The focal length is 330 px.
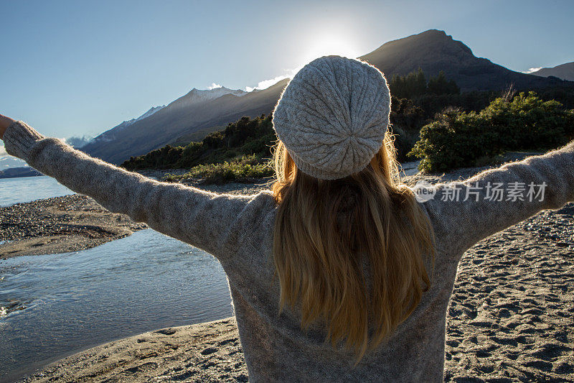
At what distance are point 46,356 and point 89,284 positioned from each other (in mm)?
1760

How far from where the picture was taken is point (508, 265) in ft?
12.7

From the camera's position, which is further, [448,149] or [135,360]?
[448,149]

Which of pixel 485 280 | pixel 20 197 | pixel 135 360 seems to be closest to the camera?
pixel 135 360

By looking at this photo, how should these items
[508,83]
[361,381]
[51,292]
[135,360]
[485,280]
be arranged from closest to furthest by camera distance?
[361,381] → [135,360] → [485,280] → [51,292] → [508,83]

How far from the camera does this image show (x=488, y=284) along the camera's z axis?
3.46m

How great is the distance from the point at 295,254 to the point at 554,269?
3.98 meters

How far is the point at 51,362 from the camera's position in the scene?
2932 mm

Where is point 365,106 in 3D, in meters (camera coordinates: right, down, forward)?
(0.20, -0.22, 0.87)

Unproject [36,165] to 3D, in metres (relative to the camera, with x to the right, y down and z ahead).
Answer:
(-0.90, -0.09, 1.20)

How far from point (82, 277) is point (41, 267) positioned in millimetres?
1159

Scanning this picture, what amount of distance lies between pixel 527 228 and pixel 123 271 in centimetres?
618

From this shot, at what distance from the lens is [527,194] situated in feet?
3.37

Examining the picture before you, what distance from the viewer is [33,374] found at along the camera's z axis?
2.79 meters

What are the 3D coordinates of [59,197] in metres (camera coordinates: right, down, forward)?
(-11.23, 0.28, 16.50)

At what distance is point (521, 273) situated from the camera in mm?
3613

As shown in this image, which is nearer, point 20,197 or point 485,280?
point 485,280

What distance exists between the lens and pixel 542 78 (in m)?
52.5

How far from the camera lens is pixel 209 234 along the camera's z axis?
100 cm

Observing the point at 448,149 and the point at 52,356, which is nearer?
the point at 52,356

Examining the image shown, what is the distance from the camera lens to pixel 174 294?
4.20 m

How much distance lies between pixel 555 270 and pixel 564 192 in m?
3.37

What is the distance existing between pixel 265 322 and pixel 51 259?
21.1 feet
